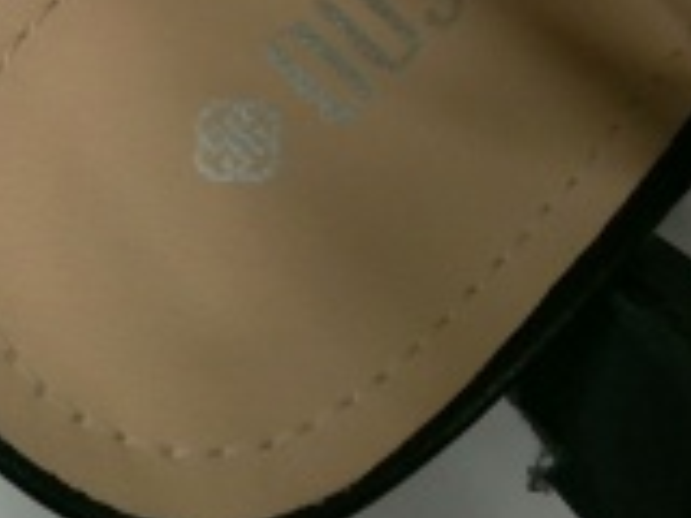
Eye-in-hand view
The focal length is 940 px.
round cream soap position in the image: Not in this picture
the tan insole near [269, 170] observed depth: 7 cm
